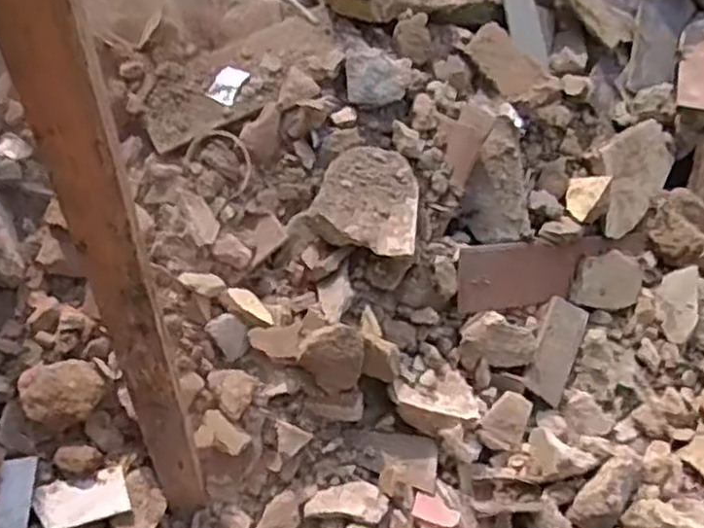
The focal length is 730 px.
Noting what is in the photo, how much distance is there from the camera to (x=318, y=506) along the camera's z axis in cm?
114.9

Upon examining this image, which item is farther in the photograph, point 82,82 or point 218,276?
point 218,276

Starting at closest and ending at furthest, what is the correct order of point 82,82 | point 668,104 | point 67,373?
point 82,82 → point 67,373 → point 668,104

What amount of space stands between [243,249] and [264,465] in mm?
351

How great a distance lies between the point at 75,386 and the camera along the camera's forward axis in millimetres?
1114

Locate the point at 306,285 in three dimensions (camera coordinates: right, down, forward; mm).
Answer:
(-75, 36, 1218)

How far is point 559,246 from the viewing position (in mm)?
1304

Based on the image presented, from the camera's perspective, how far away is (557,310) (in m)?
1.303

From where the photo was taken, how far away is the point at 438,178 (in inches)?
50.25

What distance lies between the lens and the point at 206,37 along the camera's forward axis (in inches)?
53.81

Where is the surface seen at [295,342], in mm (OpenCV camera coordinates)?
(-89, 124, 1150)

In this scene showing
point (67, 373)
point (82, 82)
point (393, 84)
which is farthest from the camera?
point (393, 84)

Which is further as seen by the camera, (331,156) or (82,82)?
(331,156)

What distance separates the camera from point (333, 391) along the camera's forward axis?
3.763 feet

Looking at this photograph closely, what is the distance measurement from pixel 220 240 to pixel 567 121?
688 mm

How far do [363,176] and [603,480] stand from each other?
0.621m

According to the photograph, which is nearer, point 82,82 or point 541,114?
point 82,82

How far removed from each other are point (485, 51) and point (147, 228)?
2.292 feet

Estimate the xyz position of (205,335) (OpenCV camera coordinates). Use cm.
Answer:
(-23.1, 11.4, 116.0)

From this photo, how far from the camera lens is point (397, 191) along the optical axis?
118.3 cm

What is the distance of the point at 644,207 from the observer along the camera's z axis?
1369 mm

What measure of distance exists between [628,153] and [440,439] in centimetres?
64.2

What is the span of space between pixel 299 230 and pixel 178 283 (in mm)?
213
